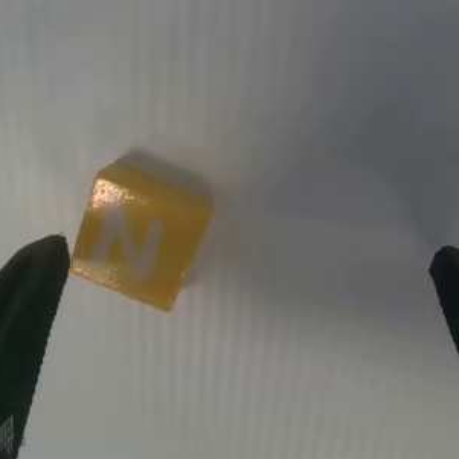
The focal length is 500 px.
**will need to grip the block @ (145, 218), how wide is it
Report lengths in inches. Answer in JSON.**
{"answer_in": 1}

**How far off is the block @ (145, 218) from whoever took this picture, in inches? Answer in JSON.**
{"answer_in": 5}

